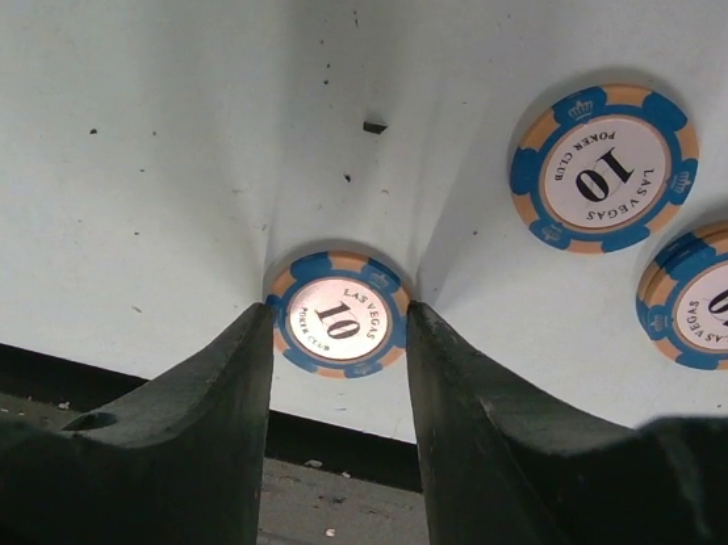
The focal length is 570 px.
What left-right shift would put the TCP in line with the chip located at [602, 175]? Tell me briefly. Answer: Just about 5.9cm to the right.
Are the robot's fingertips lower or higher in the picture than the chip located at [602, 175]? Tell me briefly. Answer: In the picture, the robot's fingertips appear lower than the chip located at [602, 175].
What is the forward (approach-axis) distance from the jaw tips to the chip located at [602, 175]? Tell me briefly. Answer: Close to 1.2cm.
